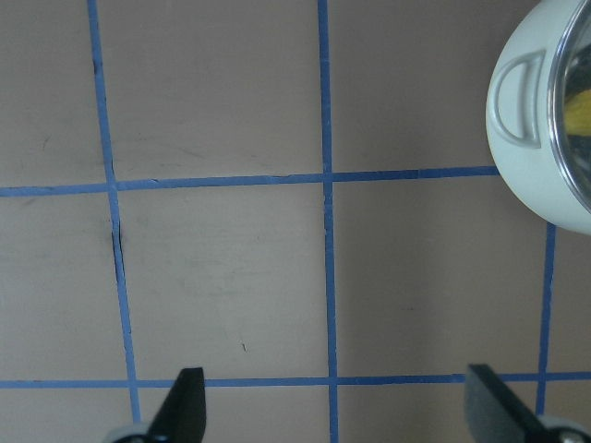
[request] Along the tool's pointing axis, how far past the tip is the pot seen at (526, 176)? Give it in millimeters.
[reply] approximately 222 millimeters
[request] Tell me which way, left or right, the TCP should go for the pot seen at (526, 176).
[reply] right
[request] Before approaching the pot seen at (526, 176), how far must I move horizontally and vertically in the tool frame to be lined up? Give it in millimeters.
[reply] right by 188 millimeters and up by 75 millimeters
